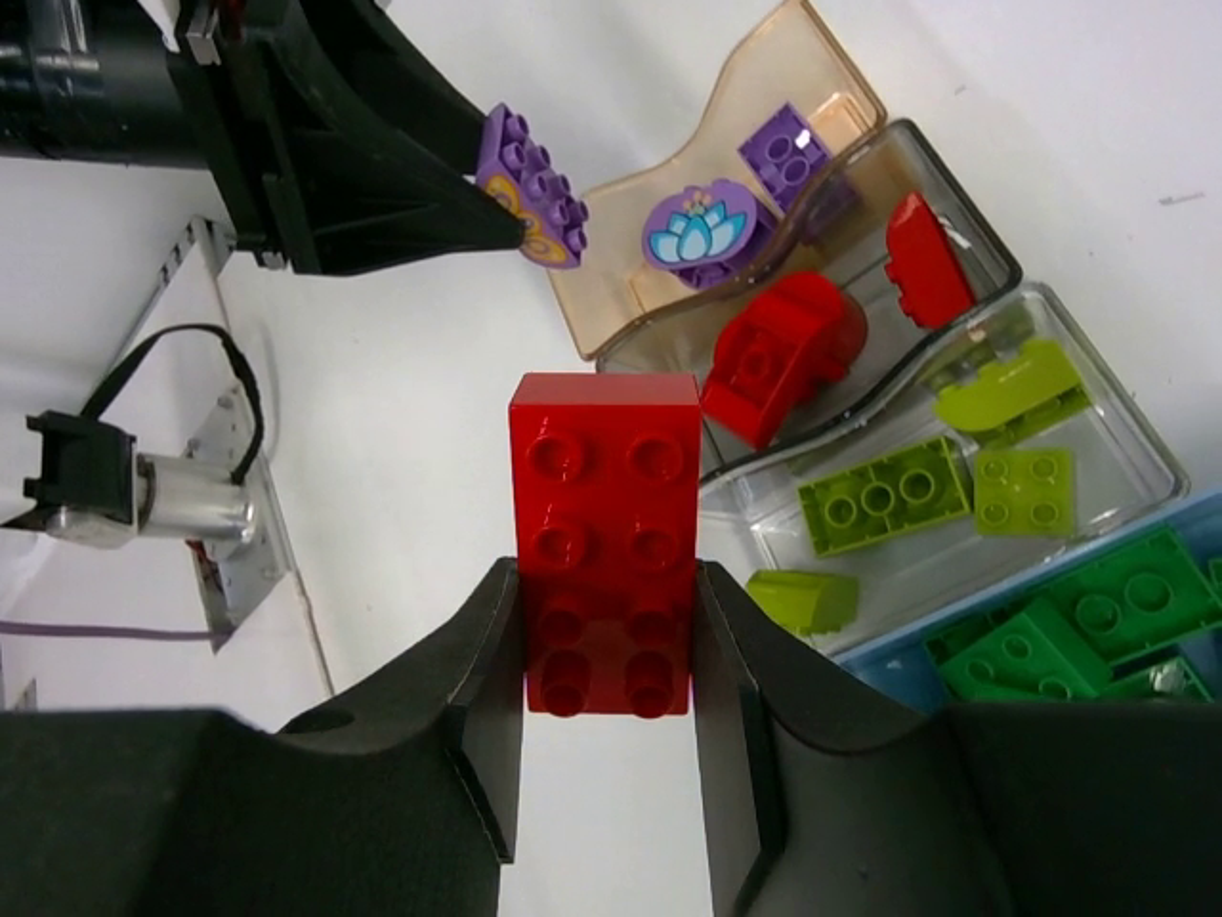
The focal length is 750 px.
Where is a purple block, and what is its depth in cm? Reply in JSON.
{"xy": [783, 151], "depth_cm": 35.0}
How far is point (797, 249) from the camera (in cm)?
31.9
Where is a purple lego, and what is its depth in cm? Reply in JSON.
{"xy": [516, 172], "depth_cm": 28.7}
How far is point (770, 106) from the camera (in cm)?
34.6
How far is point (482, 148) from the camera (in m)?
0.29
